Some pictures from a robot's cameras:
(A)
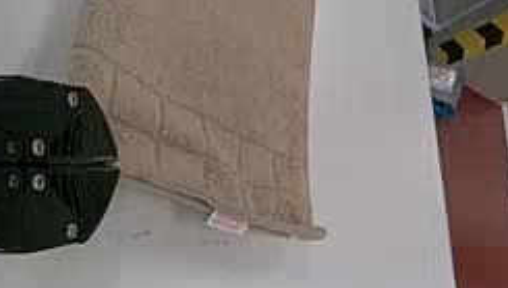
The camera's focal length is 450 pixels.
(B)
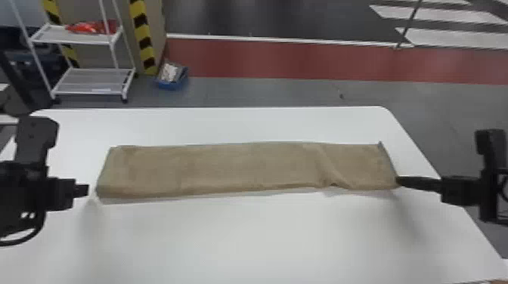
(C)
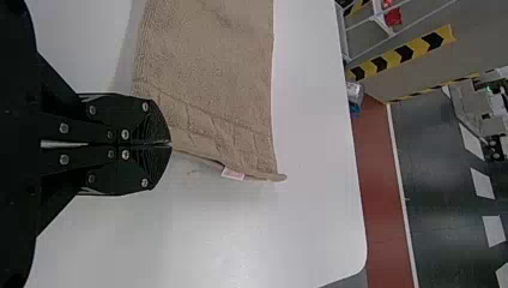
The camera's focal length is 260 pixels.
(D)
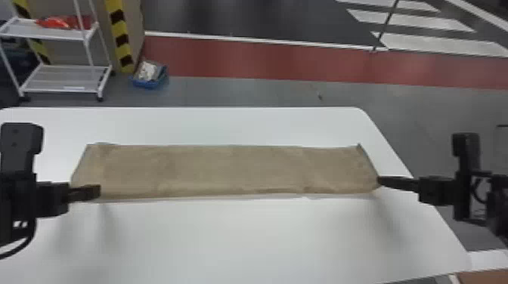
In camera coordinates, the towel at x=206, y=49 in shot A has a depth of 11.4 in.
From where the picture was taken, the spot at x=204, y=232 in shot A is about 10.4 in away.
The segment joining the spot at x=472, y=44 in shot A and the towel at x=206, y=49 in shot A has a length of 85.9 in.
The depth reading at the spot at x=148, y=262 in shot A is 9.4 in.
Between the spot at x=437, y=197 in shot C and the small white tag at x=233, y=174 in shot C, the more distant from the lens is the spot at x=437, y=197 in shot C.
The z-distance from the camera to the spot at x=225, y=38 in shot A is 11.9 in.
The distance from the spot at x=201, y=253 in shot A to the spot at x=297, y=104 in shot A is 5.3 in.
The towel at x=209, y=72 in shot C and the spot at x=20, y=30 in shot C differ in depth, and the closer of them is the spot at x=20, y=30 in shot C.
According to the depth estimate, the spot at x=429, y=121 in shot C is 154.5 in from the camera.
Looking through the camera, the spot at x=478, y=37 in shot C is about 69.1 in away.
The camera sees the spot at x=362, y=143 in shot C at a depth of 90.7 in.
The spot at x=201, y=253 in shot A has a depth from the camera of 10.2 in.
